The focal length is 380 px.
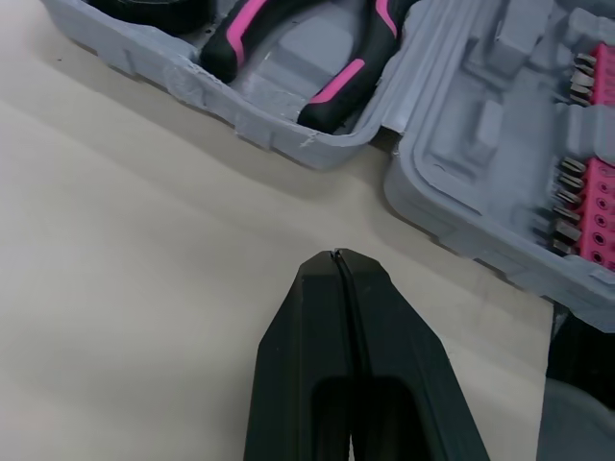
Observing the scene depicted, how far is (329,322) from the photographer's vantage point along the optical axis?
0.065 meters

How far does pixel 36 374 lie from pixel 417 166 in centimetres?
11.6

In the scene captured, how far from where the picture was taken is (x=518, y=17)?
0.539 ft

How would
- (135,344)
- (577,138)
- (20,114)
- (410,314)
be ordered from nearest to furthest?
(410,314) → (135,344) → (20,114) → (577,138)

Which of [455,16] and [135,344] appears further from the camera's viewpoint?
[455,16]

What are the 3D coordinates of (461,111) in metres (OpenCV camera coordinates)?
(0.060, -0.046, 0.142)

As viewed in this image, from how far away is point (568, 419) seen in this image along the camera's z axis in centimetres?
11.6

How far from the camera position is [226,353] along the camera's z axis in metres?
0.102

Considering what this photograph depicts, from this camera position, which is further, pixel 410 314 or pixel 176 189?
pixel 176 189

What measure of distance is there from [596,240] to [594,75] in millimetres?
91

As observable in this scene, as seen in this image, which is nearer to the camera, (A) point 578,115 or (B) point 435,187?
(B) point 435,187

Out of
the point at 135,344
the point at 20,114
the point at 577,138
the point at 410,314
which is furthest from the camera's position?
the point at 577,138

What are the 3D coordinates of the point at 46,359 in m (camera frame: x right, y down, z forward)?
(-0.065, 0.032, 0.094)

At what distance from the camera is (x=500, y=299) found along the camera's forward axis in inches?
4.94

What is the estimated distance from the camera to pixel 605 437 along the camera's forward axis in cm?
11.6

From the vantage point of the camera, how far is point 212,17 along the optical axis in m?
0.135

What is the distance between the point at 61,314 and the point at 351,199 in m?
0.092

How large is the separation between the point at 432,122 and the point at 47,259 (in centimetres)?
12.3

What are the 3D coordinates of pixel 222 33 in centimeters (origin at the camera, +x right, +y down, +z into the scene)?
(-2.5, -6.2, 11.6)

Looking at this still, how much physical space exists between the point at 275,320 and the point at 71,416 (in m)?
0.059

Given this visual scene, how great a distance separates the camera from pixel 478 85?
0.150 meters

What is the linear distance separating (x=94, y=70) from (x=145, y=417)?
11.5 cm

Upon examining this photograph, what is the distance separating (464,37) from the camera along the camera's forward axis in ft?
0.479
